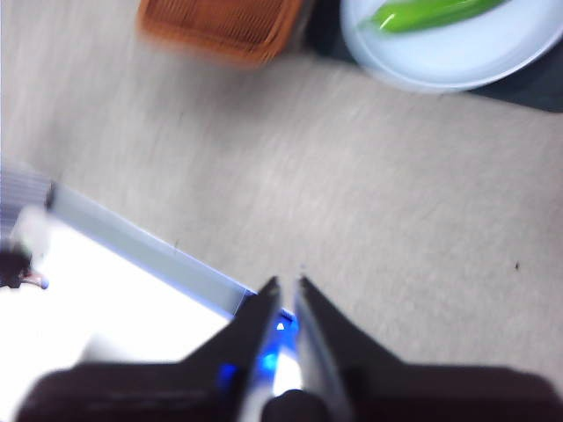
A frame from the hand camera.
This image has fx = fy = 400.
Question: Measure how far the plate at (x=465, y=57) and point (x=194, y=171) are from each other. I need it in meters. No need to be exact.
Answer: 0.30 m.

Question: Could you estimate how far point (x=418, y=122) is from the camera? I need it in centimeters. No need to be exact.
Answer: 38 cm.

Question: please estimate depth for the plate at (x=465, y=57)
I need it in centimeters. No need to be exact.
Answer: 36 cm.

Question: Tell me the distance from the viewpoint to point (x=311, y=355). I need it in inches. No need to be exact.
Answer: 4 in.

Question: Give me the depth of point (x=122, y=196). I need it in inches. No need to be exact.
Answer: 20 in.

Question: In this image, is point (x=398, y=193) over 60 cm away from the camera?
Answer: Nope.

